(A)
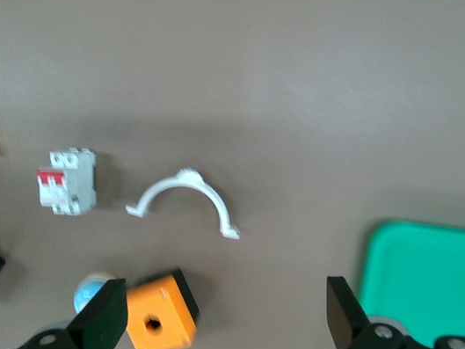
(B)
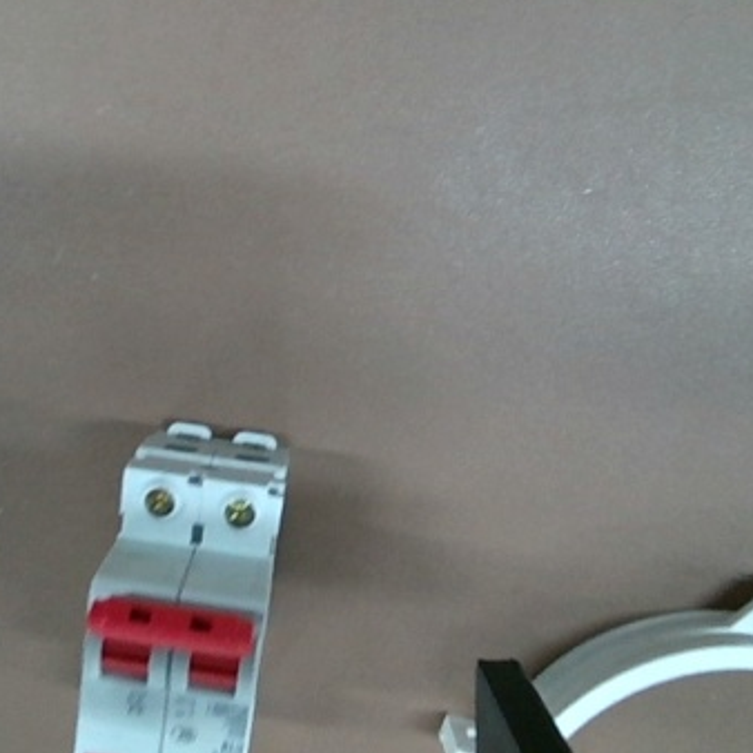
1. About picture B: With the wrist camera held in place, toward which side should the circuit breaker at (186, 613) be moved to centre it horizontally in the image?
right
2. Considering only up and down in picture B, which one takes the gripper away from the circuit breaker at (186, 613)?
down
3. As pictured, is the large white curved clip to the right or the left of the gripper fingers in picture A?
left
